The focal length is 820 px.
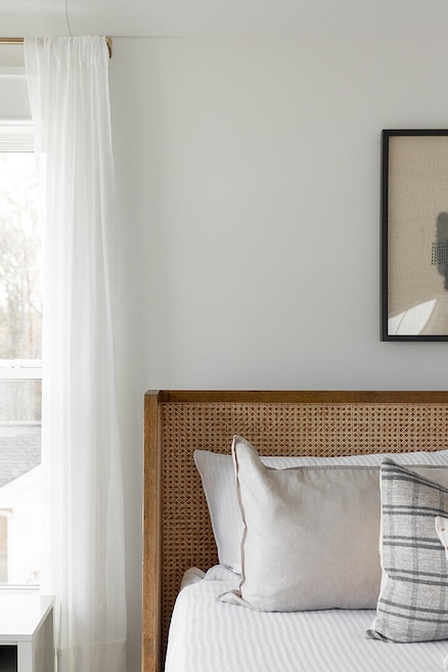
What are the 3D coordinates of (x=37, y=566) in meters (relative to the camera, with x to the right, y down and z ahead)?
(-0.62, 0.76, 2.70)

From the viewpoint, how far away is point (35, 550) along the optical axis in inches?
106

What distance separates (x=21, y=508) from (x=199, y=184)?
1.21 m

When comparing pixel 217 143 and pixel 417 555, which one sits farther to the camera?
pixel 217 143

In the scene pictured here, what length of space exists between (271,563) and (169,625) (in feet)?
1.94

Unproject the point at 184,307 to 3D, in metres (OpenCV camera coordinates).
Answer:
(-0.13, -0.09, 2.60)

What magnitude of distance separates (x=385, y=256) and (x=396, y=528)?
95 cm

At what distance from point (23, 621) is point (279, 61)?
184 centimetres

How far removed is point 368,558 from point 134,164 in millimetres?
1390

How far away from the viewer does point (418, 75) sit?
2.61 meters

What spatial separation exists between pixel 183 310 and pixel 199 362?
17 centimetres

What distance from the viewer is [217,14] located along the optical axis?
2.57m

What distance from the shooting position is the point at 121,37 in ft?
8.49

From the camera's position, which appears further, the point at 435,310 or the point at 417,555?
the point at 435,310

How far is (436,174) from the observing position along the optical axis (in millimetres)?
2592

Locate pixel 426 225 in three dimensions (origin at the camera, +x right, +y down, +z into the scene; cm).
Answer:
(64, -35, 259)

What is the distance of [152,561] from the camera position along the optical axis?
225cm

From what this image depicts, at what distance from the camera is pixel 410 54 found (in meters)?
2.61

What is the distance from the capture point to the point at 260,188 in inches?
103

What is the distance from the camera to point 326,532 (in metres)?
2.07

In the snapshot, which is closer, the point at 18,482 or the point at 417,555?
the point at 417,555
